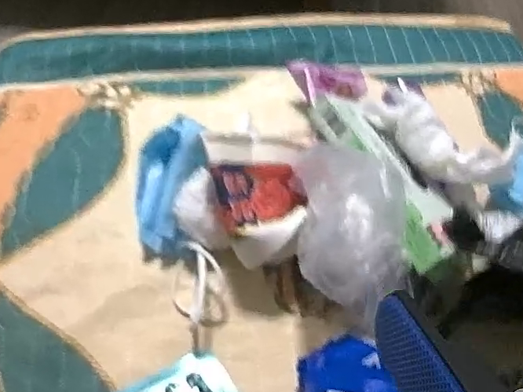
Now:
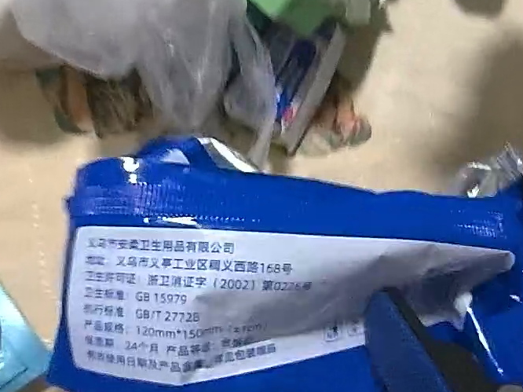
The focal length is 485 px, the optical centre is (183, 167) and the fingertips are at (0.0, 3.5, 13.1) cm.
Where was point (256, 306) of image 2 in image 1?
out of view
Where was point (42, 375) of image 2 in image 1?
out of view
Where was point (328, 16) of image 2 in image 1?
[447, 275]
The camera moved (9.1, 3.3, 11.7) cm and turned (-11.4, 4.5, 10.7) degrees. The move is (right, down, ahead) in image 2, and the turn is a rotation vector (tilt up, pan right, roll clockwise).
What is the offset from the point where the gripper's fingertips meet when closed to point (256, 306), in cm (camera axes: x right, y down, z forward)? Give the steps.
Same point in image 1: out of view, so can't triangulate
Depth by eye ≈ 10.2 cm
Right of the camera = (x − centre x) × depth / focal length = (256 − 183) × 10.2 / 485 = 1.5 cm
Down from the camera = (y − centre y) × depth / focal length = (306 − 167) × 10.2 / 485 = 2.9 cm
Offset = (right, down, depth) − fingertips = (1.5, 2.9, 10.2) − (0.0, 3.5, 13.1) = (1.5, -0.6, -2.9) cm
Between the fingers? maybe
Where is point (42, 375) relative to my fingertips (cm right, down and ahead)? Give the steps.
Same point in image 1: out of view, so can't triangulate
Depth by eye ≈ 14.0 cm
Right of the camera ≈ -4.5 cm
Down from the camera ≈ 6.6 cm
Offset = (right, down, depth) − fingertips = (-4.5, 6.6, 14.0) − (0.0, 3.5, 13.1) = (-4.5, 3.1, 0.9) cm
Between the fingers? no
